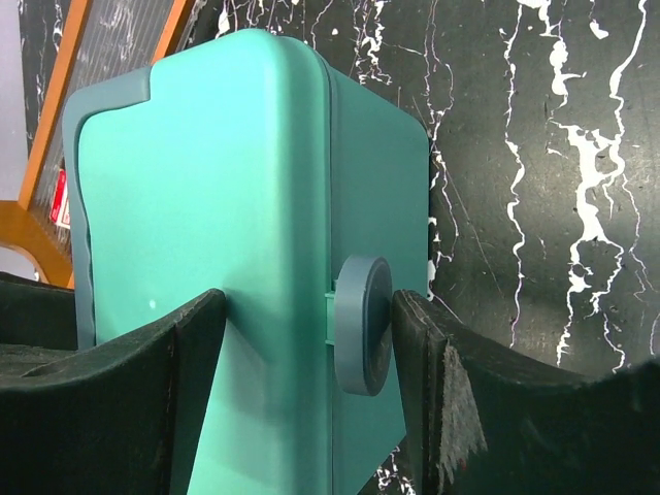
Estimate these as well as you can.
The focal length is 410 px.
**how much left or right till im lined up with the teal container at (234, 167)**
left 2.6 cm

**How far ahead, along the approach direction, is the teal container from the gripper fingers?**
3.3 cm

**How far laterally do the gripper fingers have to travel to be aligned with the round catch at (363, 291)?**
right 1.8 cm

**How far back from the lens is the round catch?**
12.7 cm

